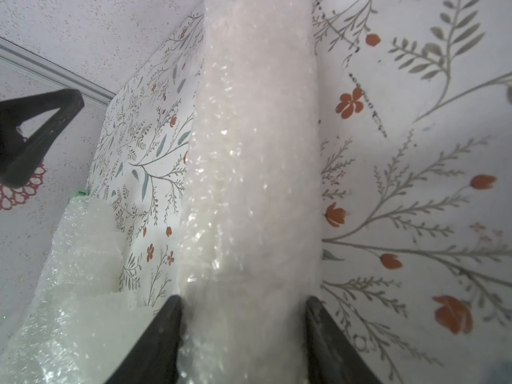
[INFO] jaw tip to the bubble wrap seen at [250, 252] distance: 0.023 m
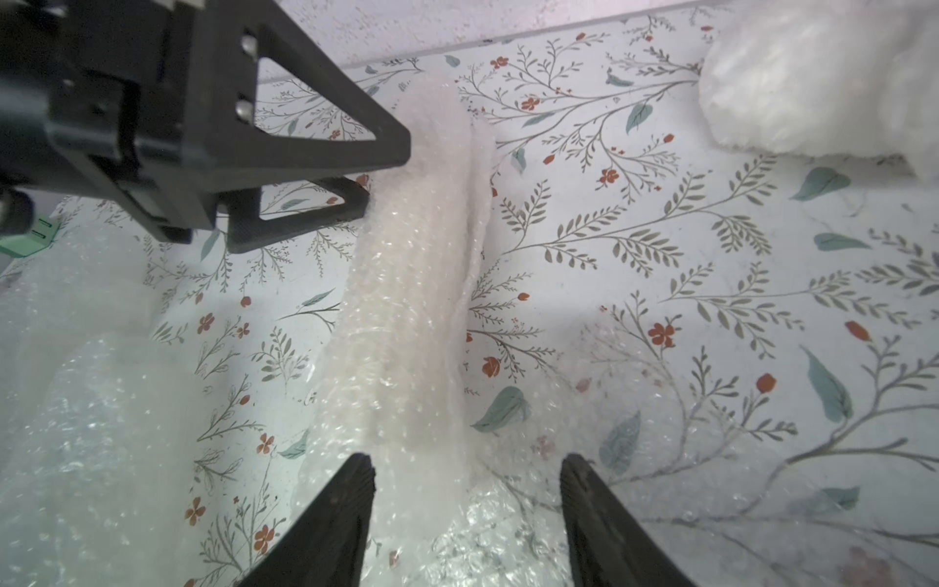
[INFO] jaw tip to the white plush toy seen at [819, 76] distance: 0.230 m
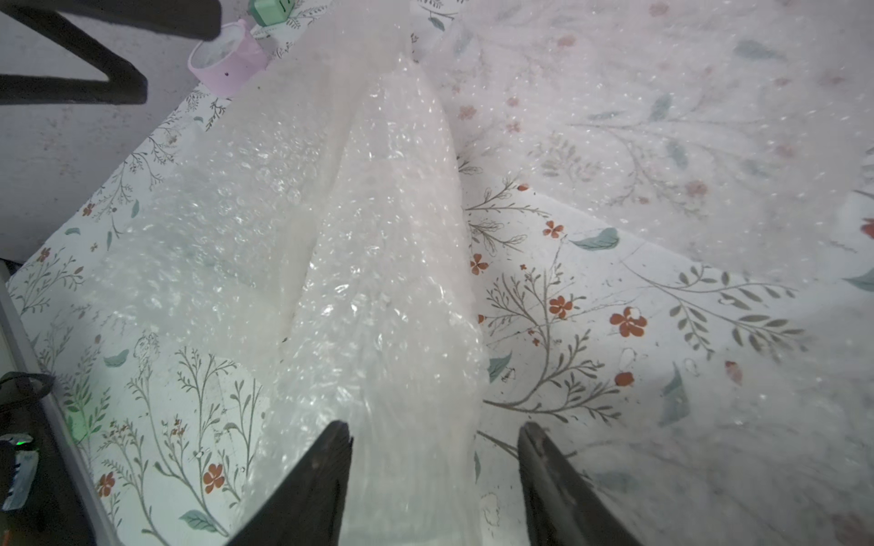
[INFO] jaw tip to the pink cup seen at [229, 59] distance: 0.447 m
